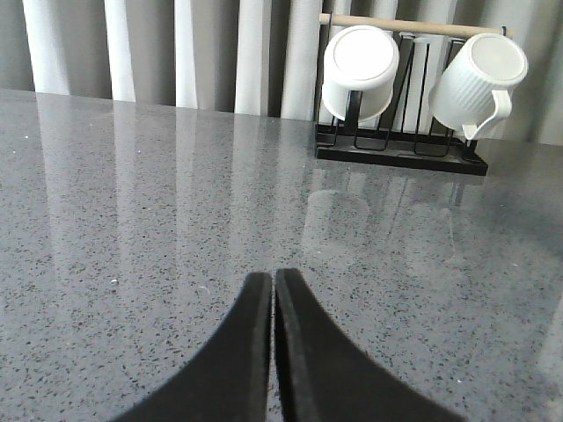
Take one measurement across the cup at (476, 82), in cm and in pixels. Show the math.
Physical size ≈ 8.9 cm
Edge pixels: (450, 63), (511, 106)
Size in pixels = √((511 - 450)² + (106 - 63)²) = 75 px
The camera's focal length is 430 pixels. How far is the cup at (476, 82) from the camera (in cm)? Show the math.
Depth = focal length · physical size / size in pixels = 430 · 8.9 / 75 = 51.0 cm
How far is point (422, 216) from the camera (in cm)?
43.5
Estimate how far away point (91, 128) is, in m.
0.612
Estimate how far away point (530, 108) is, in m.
0.746
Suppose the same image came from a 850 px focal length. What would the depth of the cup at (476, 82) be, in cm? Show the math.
Depth = focal length · physical size / size in pixels = 850 · 8.9 / 75 = 100.9 cm
